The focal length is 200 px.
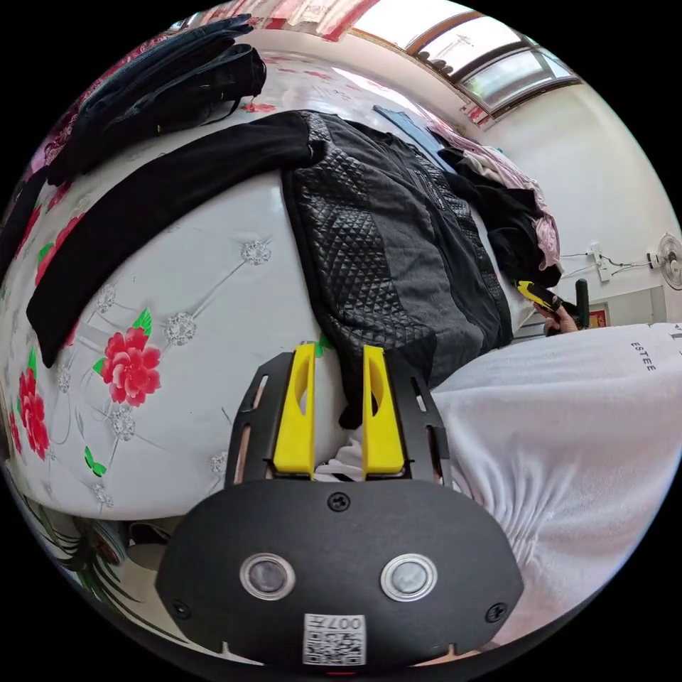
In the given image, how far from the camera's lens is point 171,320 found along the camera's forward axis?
173 millimetres

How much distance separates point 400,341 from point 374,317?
0.156 ft

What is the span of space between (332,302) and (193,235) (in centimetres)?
20.4

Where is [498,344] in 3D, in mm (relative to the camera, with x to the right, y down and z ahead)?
(423, -5, 447)

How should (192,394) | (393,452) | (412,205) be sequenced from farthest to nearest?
(412,205), (192,394), (393,452)

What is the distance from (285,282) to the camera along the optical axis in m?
0.24

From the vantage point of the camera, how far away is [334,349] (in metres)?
0.25

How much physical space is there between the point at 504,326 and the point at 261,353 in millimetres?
605

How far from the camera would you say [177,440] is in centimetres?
15.7

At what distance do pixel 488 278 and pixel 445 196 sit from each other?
0.867 ft

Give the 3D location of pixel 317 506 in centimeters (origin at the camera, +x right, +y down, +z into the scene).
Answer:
(-0.7, 4.4, 4.5)

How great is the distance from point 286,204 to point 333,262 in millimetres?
123

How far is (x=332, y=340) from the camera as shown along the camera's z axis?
24.6 cm

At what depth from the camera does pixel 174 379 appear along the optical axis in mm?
167

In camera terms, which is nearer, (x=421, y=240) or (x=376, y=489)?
(x=376, y=489)

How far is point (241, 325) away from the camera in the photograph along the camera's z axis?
20.8 cm

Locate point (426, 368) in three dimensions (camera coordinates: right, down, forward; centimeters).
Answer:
(12.6, 3.2, 28.4)

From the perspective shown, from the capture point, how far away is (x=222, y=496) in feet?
0.14

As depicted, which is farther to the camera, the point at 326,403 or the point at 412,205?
the point at 412,205

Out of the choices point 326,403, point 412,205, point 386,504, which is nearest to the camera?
point 386,504

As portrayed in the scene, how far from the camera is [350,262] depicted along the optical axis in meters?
0.26

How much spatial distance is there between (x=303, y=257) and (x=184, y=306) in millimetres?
159
